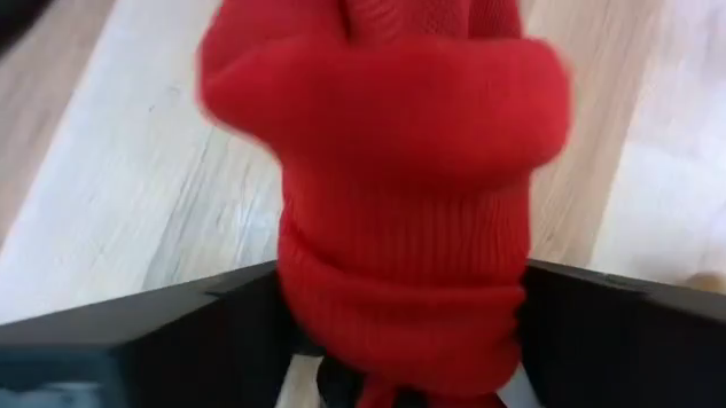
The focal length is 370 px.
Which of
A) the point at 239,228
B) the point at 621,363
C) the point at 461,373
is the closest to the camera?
the point at 621,363

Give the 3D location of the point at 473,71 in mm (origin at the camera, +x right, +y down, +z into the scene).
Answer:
(20, -24, 68)

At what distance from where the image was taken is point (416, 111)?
6.8 centimetres

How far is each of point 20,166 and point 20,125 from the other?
1.4 centimetres

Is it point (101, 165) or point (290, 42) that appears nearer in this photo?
point (290, 42)

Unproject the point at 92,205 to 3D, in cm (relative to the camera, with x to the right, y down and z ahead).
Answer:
(-8.6, 0.1, 11.8)

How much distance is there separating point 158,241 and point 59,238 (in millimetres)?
31

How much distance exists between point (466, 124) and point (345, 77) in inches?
0.94

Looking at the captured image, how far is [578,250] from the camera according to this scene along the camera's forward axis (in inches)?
4.85

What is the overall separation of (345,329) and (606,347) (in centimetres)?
5.0

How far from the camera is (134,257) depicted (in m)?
0.117

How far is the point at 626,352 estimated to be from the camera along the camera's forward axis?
61 mm

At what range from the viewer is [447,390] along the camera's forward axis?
82 mm

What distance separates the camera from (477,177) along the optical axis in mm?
73

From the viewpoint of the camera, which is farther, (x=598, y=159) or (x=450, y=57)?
(x=598, y=159)

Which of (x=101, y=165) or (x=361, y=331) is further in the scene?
(x=101, y=165)

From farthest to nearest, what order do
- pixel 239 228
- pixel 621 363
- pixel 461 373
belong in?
pixel 239 228 → pixel 461 373 → pixel 621 363

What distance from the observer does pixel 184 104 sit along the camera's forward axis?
123 millimetres

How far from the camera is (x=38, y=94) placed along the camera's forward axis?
0.396ft

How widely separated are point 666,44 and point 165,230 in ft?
0.607

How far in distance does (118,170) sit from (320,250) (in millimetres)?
82

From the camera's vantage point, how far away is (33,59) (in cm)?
12.2

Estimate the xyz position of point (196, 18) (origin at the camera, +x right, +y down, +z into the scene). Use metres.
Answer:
(-0.056, -0.063, 0.126)
